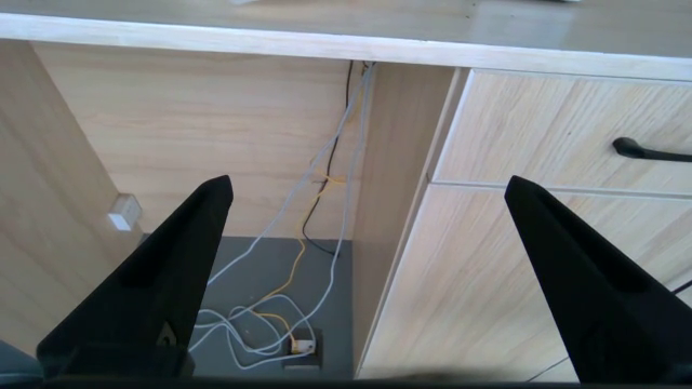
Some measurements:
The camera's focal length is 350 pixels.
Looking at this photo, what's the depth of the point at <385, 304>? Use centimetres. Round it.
The depth is 58 centimetres.
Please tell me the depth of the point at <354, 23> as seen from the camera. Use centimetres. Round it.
Around 27 centimetres.
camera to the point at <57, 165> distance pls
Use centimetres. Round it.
Approximately 87 centimetres.
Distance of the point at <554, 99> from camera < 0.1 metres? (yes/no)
no
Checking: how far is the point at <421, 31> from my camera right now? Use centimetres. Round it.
Around 26 centimetres.
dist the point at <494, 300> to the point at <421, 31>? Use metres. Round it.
My estimate is 0.44 metres.
